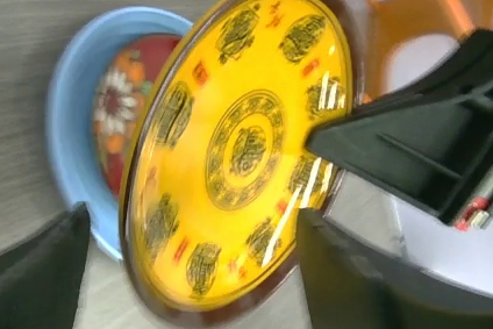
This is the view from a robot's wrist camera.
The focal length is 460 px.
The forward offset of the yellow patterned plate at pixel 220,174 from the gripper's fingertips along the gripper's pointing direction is 3.7 centimetres.
